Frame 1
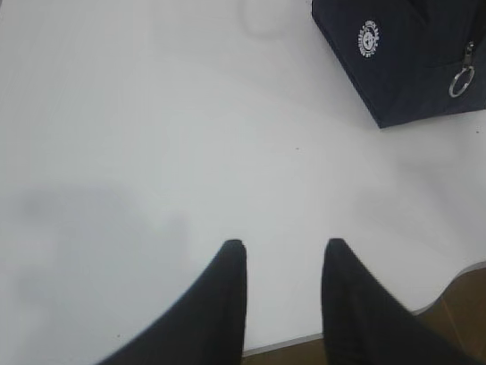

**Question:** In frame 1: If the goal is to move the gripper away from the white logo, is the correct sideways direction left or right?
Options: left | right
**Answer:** left

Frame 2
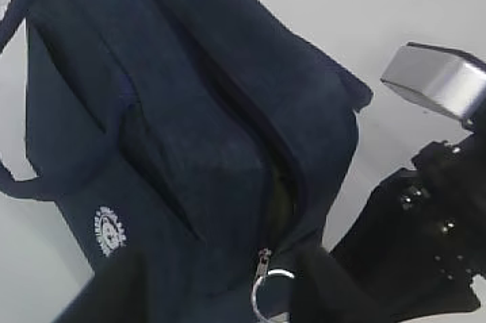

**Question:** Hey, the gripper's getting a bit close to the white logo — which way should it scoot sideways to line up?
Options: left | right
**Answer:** left

